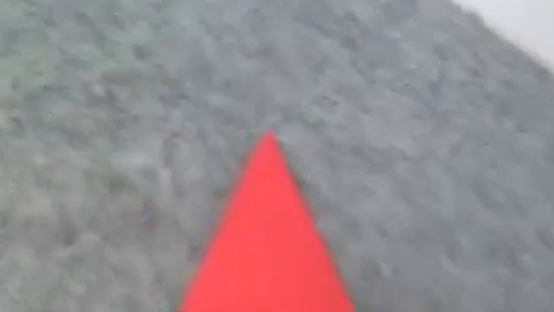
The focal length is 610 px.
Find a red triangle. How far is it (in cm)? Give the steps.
Pixel: (266, 260)
Edge pixels: (180, 310), (324, 243)
Size in pixels = sqrt((324 - 180)^2 + (310 - 243)^2) = 159 px
Actual size ≈ 5.2 cm
Distance = focal length * actual size / size in pixels = 610 * 5.2 / 159 = 19.9 cm
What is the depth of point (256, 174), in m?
0.203
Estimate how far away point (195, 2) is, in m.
0.225
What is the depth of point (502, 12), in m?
0.247
